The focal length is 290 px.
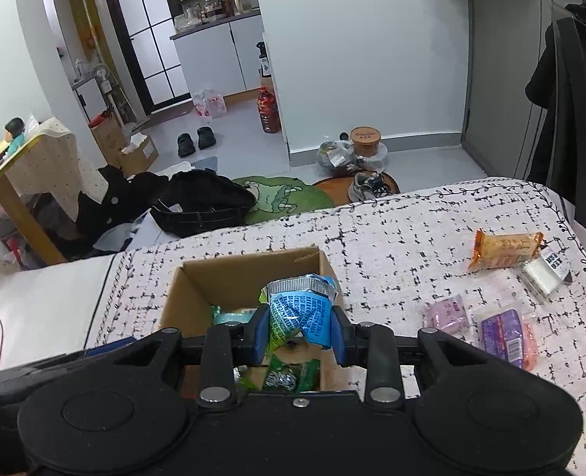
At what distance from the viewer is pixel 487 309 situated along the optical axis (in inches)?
10.67

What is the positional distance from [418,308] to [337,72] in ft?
3.762

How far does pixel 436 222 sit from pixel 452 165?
1.076 m

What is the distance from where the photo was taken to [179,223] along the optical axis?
0.961 m

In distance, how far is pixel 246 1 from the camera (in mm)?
1715

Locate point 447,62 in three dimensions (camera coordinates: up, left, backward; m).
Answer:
(0.817, -0.708, -1.019)

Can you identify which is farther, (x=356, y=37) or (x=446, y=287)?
(x=356, y=37)

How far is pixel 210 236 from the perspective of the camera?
0.451 m

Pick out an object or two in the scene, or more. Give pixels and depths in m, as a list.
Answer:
- white wall (363,63): 1.075 m

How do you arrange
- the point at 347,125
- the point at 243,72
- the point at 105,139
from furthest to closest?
the point at 243,72 > the point at 105,139 > the point at 347,125

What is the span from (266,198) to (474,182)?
94.7 cm

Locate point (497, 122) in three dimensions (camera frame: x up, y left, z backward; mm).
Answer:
(509, -886, -962)

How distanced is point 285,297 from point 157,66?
315.8 cm

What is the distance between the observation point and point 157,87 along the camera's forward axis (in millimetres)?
2522

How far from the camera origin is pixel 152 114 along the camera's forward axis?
8.779 feet

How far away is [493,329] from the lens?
23.2cm

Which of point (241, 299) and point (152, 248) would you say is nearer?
point (241, 299)

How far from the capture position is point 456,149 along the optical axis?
1296 millimetres
